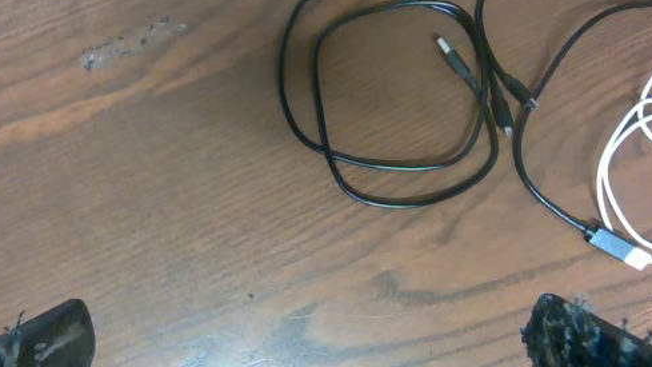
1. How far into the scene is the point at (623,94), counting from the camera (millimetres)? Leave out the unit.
340
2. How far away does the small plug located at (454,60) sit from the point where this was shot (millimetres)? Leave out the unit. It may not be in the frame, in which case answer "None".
327
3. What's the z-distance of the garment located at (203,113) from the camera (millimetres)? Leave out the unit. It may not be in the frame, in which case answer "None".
None
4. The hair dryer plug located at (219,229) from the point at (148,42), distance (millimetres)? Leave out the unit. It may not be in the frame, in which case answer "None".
None
